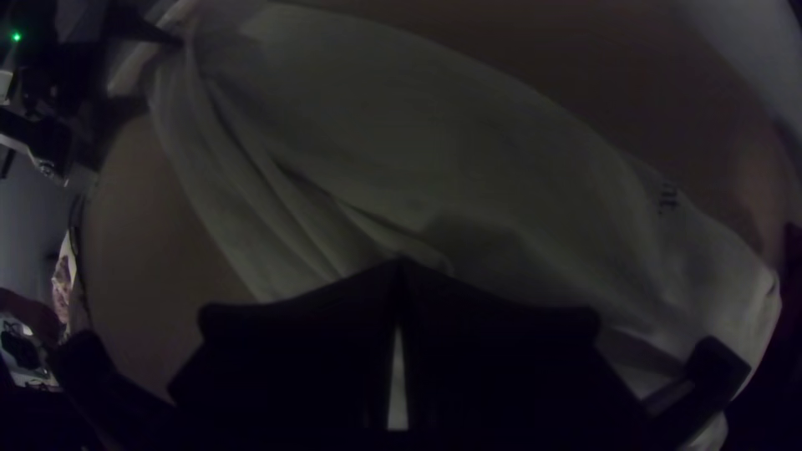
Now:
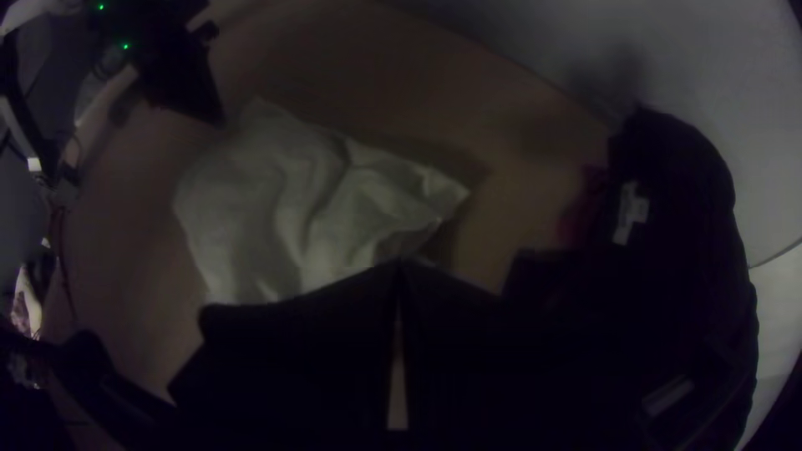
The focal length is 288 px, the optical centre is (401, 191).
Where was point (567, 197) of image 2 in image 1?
[775, 264]
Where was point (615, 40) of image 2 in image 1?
out of view
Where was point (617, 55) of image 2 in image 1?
out of view
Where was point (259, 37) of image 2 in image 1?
out of view
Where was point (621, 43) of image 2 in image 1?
out of view
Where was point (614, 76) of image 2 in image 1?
out of view
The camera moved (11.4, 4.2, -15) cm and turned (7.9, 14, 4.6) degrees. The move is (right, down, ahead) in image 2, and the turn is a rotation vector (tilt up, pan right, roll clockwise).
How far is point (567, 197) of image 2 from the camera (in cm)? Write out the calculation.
In image 1: (775, 264)
Lens distortion: too large to triangulate
Depth ≈ 27.1 cm
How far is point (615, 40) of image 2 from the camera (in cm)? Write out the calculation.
In image 1: out of view, so can't triangulate
Depth ≈ 30.5 cm
